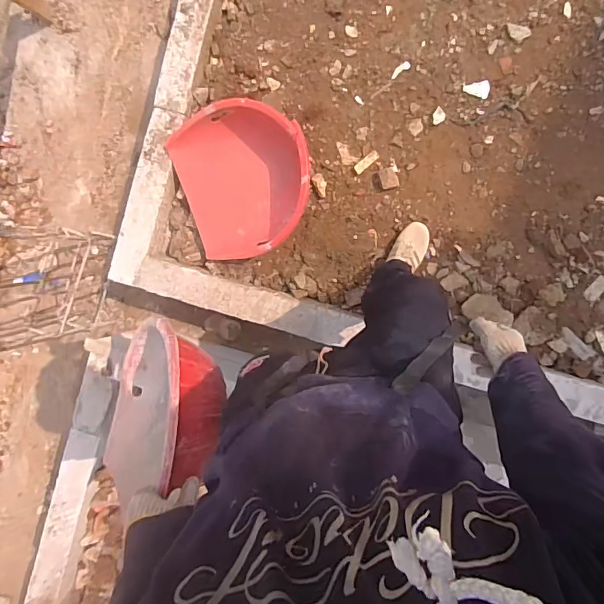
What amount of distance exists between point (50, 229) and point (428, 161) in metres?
1.517

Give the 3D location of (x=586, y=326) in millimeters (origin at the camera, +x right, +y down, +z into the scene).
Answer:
(854, 70, 1300)

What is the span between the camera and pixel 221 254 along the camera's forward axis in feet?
4.702

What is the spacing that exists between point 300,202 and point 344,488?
956 millimetres

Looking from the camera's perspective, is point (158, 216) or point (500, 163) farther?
point (158, 216)

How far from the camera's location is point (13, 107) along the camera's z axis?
1831 millimetres

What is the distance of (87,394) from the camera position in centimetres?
152.2

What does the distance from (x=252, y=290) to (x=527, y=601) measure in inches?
49.22

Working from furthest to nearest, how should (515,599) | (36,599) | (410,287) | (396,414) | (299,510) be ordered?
(36,599) > (410,287) > (396,414) > (299,510) > (515,599)

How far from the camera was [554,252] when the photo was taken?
127.3 centimetres

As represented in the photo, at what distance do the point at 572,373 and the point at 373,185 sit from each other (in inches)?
32.79

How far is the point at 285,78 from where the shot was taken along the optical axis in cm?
131.0

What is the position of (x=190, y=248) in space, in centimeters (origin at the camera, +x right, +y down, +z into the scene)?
(-35.4, -18.1, 146.1)

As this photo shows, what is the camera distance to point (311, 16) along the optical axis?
1.278 meters

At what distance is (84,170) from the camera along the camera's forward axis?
1828 millimetres

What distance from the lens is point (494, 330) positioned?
2.405ft

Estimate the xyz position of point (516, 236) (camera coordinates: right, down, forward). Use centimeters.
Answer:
(64.5, -19.8, 128.4)

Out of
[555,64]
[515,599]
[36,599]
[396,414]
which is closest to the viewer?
[515,599]

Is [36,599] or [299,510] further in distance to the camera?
[36,599]

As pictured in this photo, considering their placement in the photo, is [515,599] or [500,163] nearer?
[515,599]

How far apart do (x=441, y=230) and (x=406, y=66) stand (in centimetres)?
50.3

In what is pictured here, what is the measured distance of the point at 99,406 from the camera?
5.032ft

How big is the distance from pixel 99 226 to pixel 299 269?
3.213 ft
